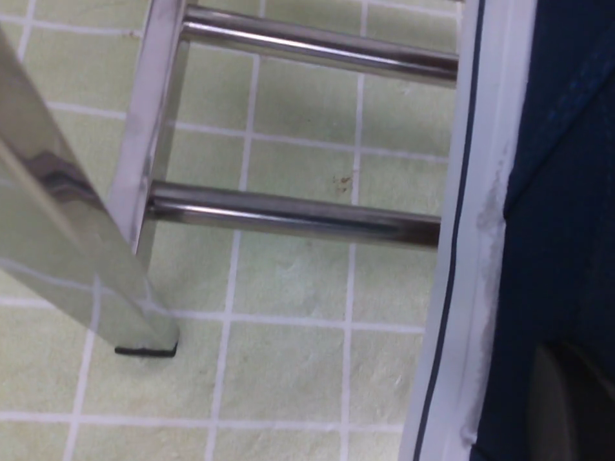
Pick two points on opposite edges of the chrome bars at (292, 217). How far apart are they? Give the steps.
Physical size: about 1.1 cm
Edges: (290, 234), (295, 198)
Apparent size = sqrt((295 - 290)^2 + (234 - 198)^2) = 36 px
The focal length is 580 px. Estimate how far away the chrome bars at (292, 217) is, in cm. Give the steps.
Depth = focal length * physical size / apparent size = 580 * 1.1 / 36 = 17.7 cm
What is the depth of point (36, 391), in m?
0.21
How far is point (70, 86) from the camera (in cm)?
24.4
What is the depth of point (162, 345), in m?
0.20
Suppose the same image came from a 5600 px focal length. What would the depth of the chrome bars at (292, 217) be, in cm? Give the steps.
Depth = focal length * physical size / apparent size = 5600 * 1.1 / 36 = 171.1 cm
